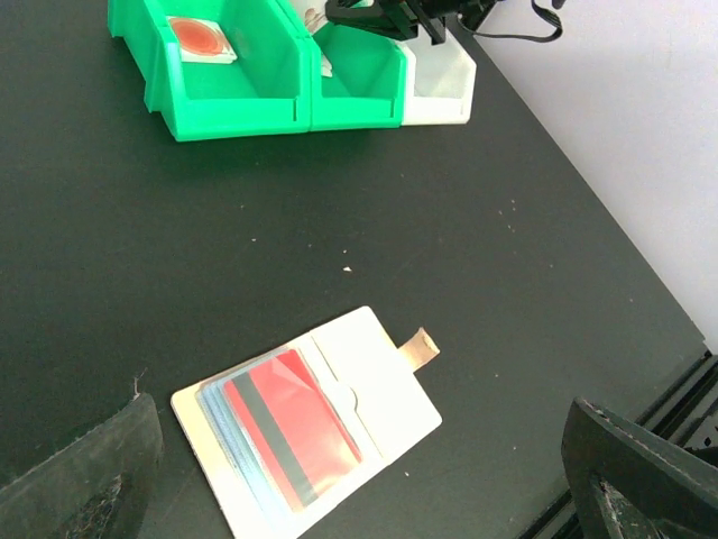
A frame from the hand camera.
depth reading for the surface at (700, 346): 0.575 meters
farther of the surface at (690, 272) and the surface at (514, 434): The surface at (690, 272)
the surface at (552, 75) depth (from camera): 0.752 meters
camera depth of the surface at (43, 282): 0.256 meters
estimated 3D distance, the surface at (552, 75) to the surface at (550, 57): 0.031 meters
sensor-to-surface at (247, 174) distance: 0.369 meters
